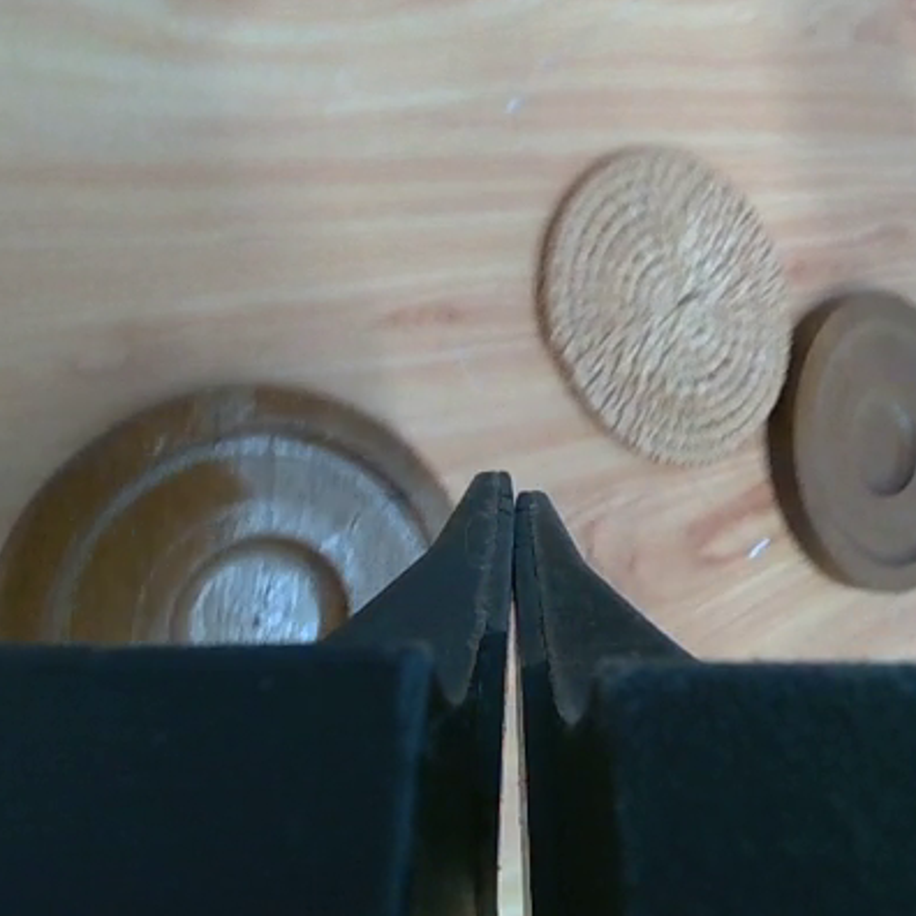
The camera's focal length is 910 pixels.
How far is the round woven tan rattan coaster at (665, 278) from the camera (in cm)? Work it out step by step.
Real span ≈ 9.8 cm
Opposite edges: (594, 168), (740, 444)
Span in pixels = √((740 − 594)² + (444 − 168)²) = 312 px
Depth = focal length × real span ÷ span in pixels = 910 × 9.8 ÷ 312 = 28.6 cm
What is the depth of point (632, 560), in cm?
27.0
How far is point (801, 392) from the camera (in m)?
0.303
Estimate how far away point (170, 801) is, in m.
0.031
